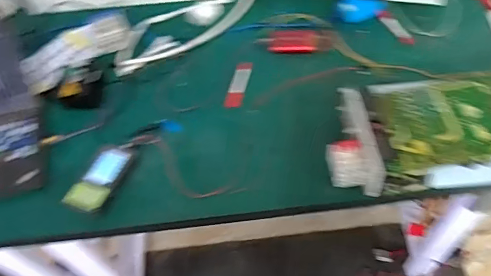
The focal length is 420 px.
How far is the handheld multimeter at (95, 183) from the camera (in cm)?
86.6
